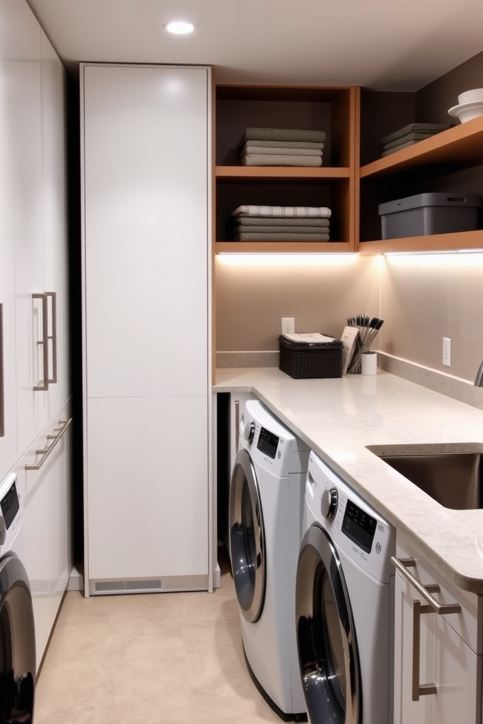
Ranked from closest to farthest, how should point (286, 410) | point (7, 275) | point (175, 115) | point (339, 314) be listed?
1. point (7, 275)
2. point (286, 410)
3. point (175, 115)
4. point (339, 314)

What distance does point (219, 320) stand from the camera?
145 inches

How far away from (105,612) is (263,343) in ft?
4.68

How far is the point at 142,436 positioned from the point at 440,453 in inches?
58.6

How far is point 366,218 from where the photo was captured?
3671 millimetres

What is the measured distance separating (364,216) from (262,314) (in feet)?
2.29

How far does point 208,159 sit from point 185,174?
0.38 feet

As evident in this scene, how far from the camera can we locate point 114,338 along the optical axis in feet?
10.6

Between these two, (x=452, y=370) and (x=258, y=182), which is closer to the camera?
(x=452, y=370)

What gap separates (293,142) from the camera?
332 centimetres

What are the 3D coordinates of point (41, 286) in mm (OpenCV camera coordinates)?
(-694, -263, 2610)

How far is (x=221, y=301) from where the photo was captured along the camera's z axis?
3687 mm

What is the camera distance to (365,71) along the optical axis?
3.14m

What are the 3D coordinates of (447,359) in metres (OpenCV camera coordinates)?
(0.84, -0.01, 3.05)

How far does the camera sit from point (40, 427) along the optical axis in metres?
2.58

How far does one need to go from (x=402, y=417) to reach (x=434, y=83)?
1.66 m

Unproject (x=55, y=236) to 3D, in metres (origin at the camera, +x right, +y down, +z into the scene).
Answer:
(-0.72, -0.49, 2.91)

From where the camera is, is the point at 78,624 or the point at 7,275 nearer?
the point at 7,275

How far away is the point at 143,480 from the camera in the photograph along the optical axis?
10.9 ft

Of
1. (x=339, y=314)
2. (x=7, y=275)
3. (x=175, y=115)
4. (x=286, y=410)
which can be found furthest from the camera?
(x=339, y=314)

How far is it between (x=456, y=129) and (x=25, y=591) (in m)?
1.86

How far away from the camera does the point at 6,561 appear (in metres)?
1.86

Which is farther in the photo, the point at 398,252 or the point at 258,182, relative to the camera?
the point at 258,182
